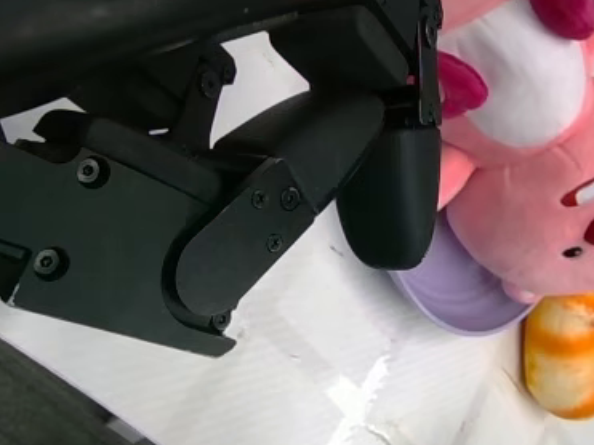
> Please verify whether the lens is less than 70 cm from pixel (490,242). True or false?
True
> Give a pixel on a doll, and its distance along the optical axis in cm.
(549,122), 27 cm
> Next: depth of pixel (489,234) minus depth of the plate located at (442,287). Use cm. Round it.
Around -5 cm
